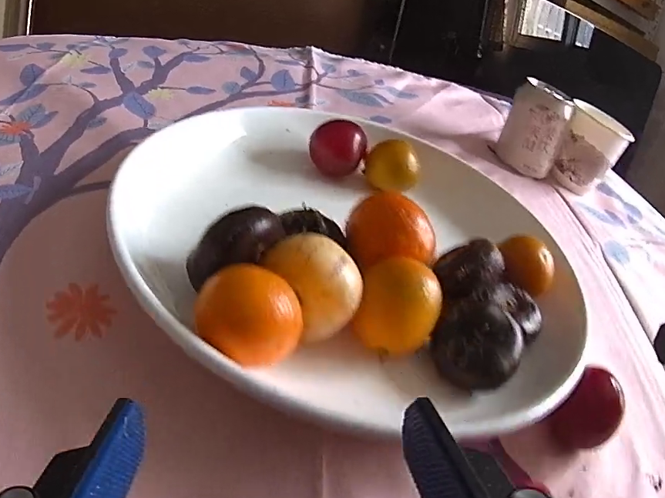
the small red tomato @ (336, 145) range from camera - 28.9 cm
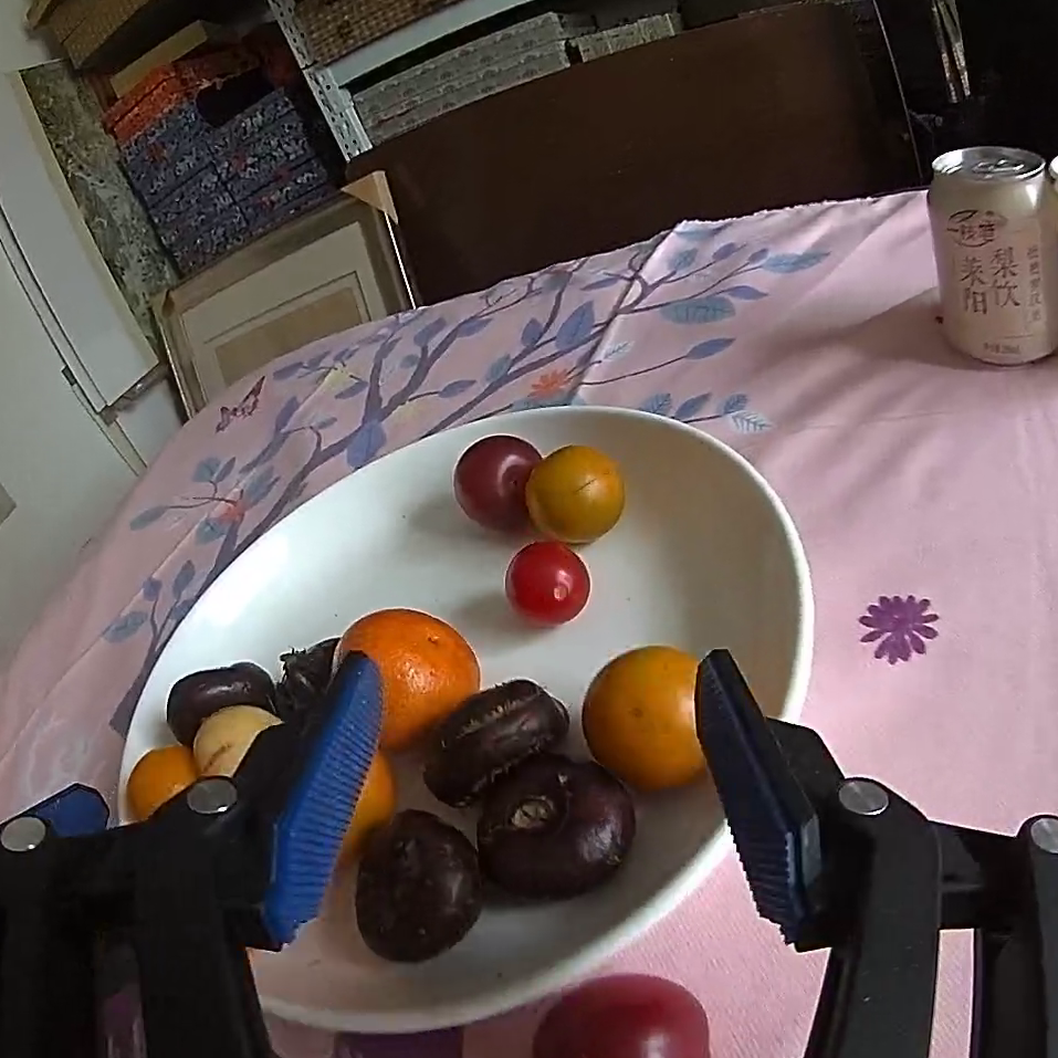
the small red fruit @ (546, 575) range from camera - 22.6 cm
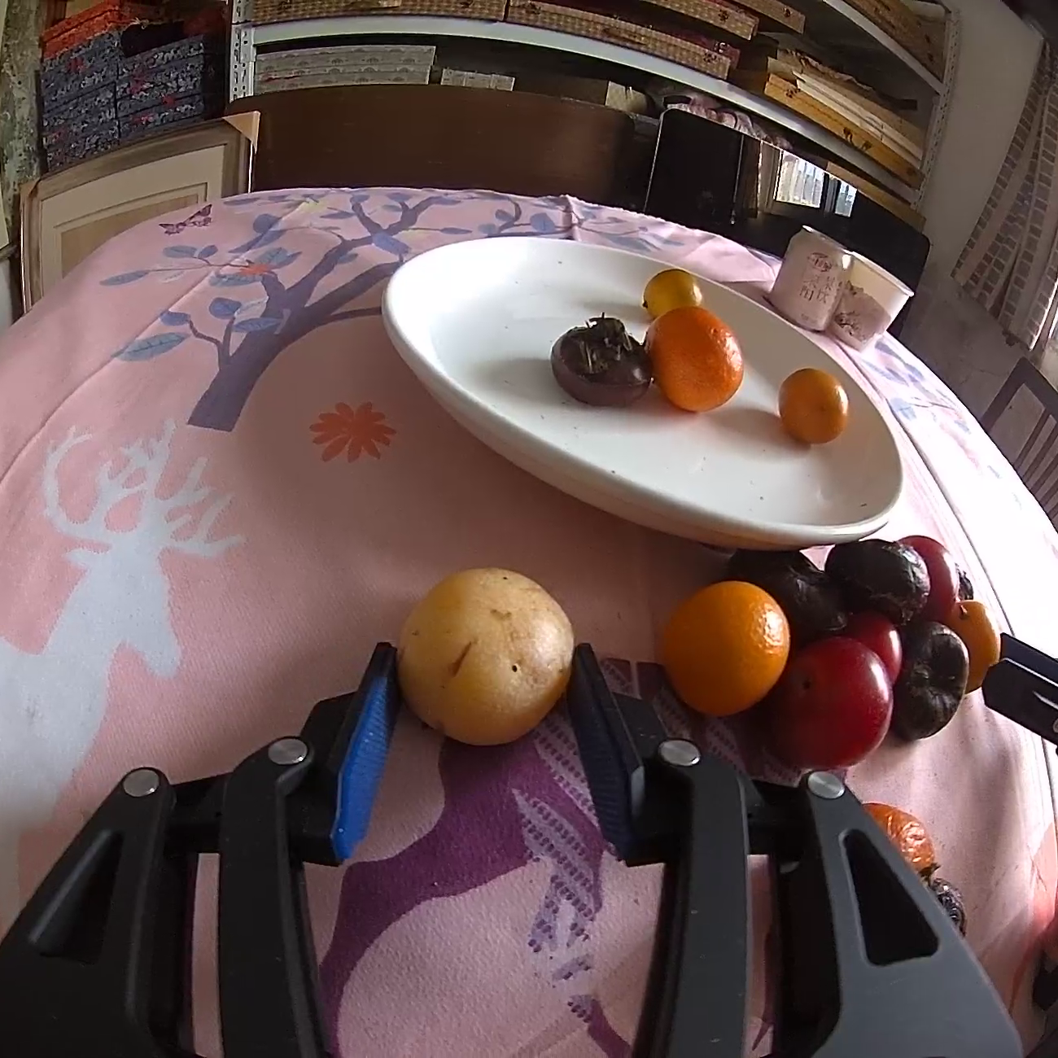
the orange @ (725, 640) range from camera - 11.1 cm
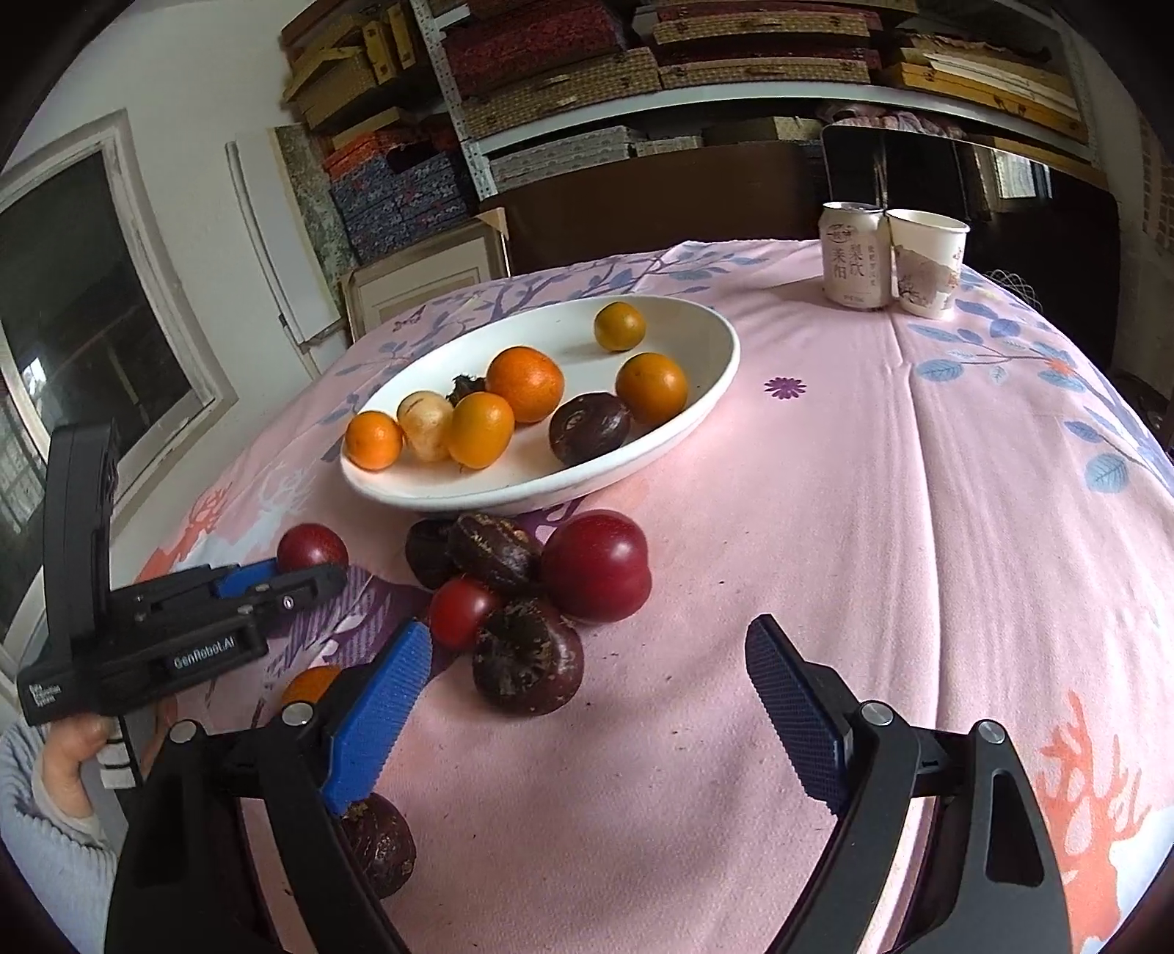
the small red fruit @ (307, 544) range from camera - 19.4 cm
